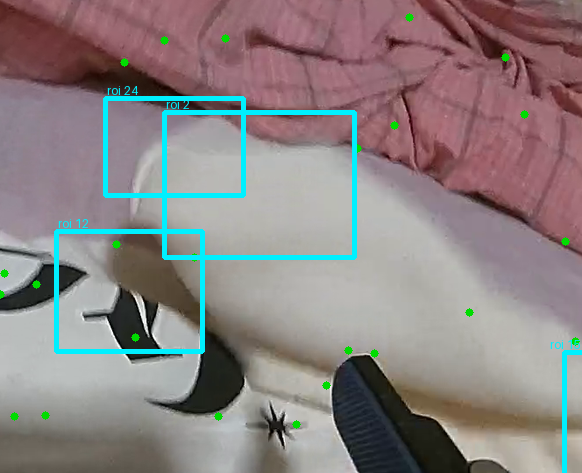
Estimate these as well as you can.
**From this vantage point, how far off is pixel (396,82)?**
514mm

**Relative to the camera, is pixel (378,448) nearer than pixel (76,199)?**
yes

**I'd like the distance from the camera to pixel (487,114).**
525mm

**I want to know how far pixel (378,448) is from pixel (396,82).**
466mm

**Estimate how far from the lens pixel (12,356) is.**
143mm

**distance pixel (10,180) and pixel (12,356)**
154mm

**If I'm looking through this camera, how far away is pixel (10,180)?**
262mm

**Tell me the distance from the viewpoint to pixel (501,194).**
517mm

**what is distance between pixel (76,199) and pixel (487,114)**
422mm

